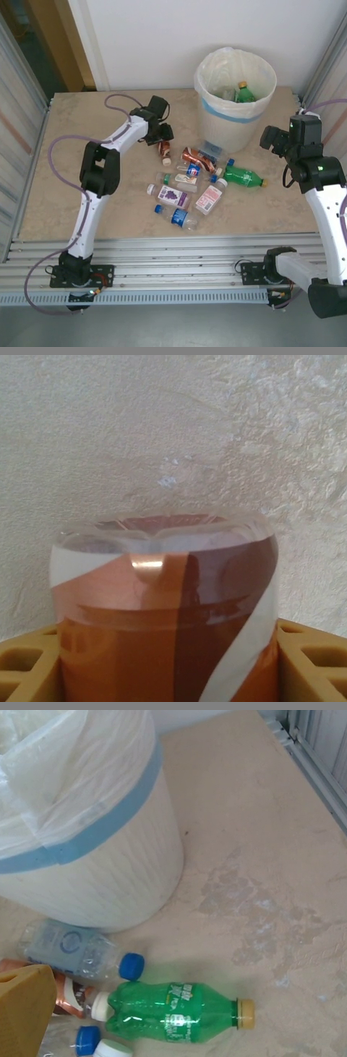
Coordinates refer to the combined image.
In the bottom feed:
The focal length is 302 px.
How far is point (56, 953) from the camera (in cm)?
36.6
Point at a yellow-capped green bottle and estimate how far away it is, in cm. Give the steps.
Pixel: (170, 1012)
Endpoints: (113, 1010), (237, 1014)
Apparent size = √((237 - 113)² + (1014 - 1010)²) = 124 px
Physical size ≈ 13.7 cm
Depth = focal length · physical size / apparent size = 302 · 13.7 / 124 = 33.4 cm
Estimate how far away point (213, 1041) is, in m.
0.346
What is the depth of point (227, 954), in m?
0.389
